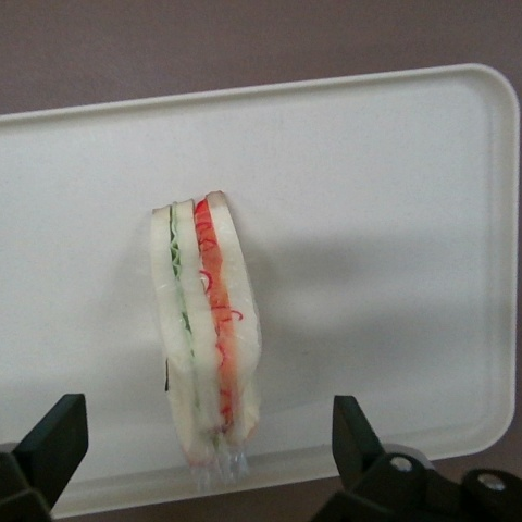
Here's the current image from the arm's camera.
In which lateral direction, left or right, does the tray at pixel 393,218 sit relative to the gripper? right
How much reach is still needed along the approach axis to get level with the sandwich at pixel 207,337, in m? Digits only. 0.049
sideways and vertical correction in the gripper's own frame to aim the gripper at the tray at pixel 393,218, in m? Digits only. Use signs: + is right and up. (0.111, 0.064)
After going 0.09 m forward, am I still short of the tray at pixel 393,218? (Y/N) Y
